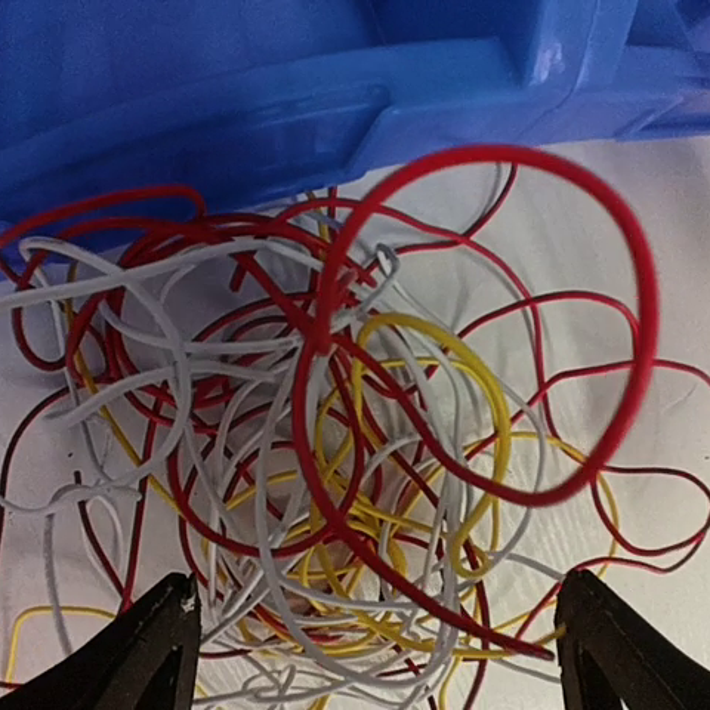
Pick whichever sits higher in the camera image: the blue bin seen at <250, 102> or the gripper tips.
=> The blue bin seen at <250, 102>.
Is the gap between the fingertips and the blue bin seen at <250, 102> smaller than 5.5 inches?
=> Yep.
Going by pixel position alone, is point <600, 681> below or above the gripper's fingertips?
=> Below.
